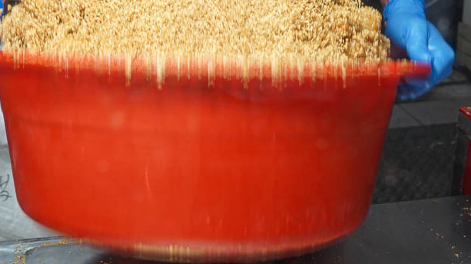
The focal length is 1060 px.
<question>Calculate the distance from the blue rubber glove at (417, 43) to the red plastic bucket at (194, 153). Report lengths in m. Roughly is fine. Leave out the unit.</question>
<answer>0.36</answer>
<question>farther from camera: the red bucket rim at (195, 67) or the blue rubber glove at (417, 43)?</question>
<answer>blue rubber glove</answer>
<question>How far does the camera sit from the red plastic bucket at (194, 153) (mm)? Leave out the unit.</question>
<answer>1109</answer>
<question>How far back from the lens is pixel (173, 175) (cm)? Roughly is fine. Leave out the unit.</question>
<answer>112</answer>
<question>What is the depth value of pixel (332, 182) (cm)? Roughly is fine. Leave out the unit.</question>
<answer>115</answer>
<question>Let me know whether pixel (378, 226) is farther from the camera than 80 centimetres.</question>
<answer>yes</answer>
